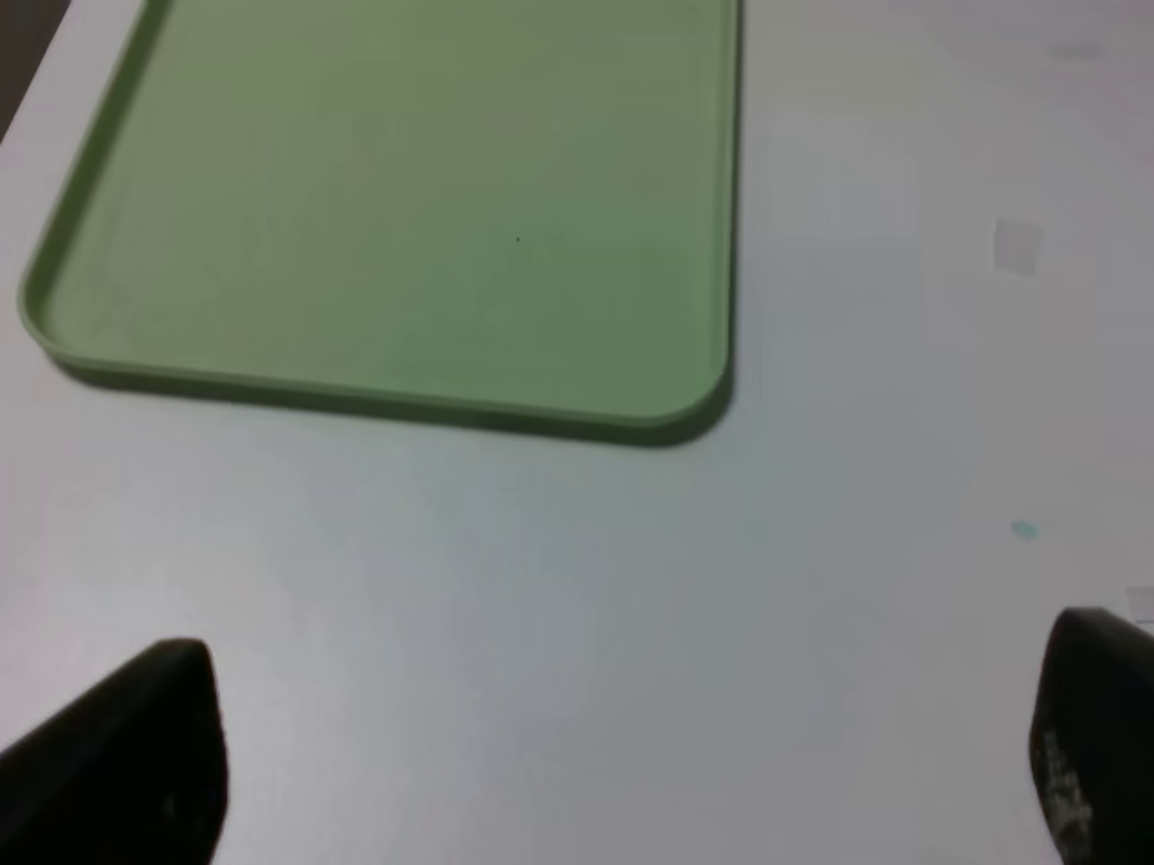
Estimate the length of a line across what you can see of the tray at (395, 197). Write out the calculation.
Physical size ≈ 26.9 cm
Opposite edges: (59, 203), (733, 223)
Apparent size = sqrt((733 - 59)^2 + (223 - 203)^2) = 674 px
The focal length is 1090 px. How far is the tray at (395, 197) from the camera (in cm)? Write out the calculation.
Distance = focal length * physical size / apparent size = 1090 * 26.9 / 674 = 43.5 cm
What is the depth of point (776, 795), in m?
0.34
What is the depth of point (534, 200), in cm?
45.7
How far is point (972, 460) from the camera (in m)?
0.41
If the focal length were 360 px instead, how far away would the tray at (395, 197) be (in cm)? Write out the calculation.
Distance = focal length * physical size / apparent size = 360 * 26.9 / 674 = 14.4 cm
